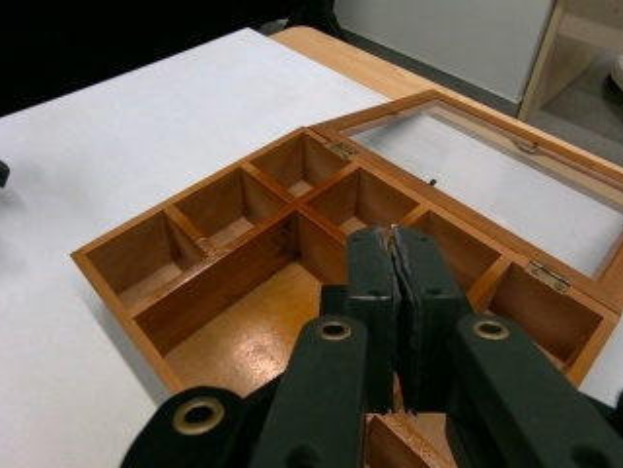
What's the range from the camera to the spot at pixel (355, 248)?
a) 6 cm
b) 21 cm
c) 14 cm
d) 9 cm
d
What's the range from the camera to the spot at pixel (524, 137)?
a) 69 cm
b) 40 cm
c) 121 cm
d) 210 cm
b
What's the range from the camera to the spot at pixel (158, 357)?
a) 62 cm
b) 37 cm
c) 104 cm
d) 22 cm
d
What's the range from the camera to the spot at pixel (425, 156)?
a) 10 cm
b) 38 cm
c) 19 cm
b
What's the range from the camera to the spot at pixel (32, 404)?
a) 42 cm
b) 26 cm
b
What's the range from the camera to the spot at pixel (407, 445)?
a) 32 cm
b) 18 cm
b
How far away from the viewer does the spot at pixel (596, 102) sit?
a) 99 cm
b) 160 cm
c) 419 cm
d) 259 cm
b
